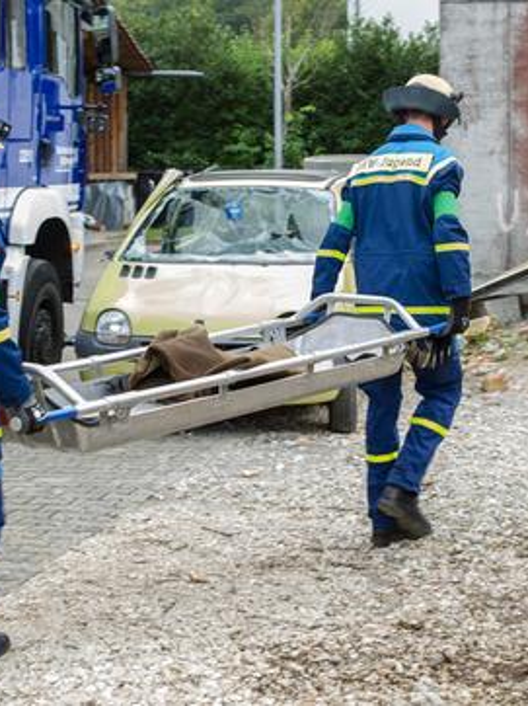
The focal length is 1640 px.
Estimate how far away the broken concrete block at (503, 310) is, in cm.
1453.1
